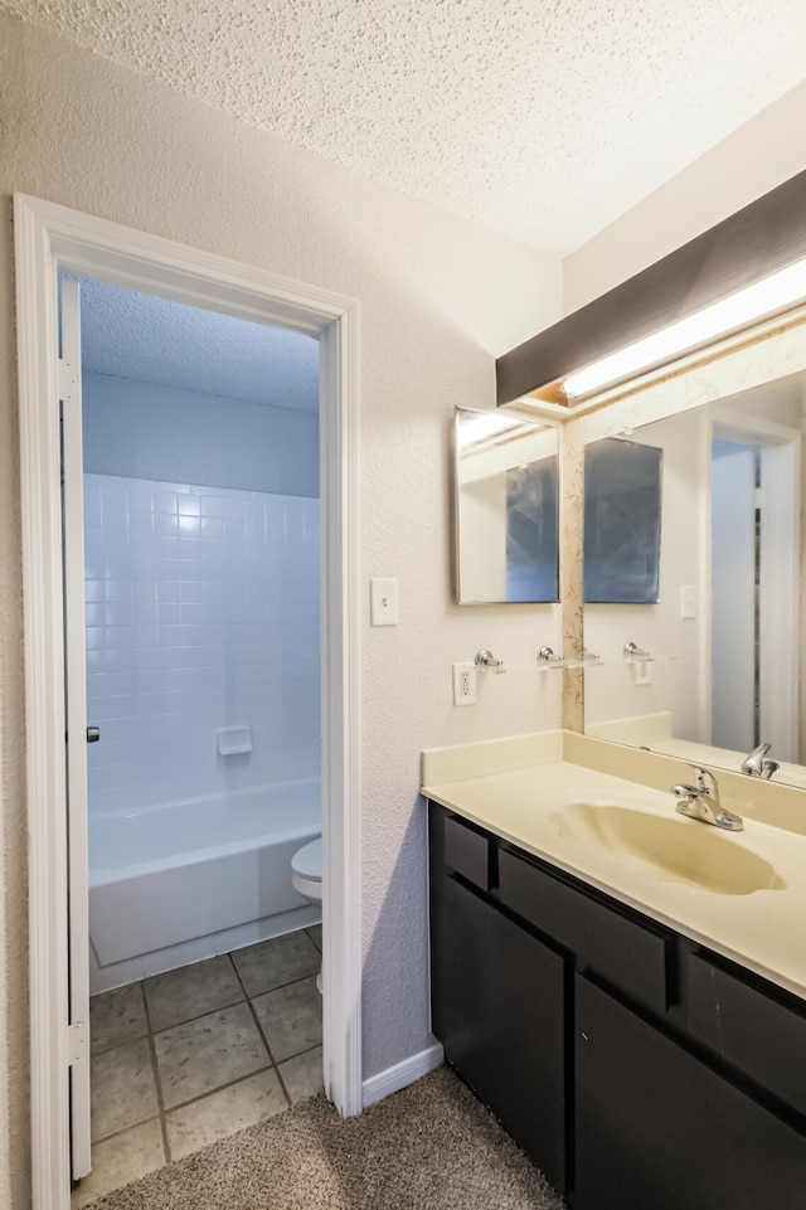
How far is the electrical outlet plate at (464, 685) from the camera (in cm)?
156.5
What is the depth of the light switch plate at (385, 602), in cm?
143.1
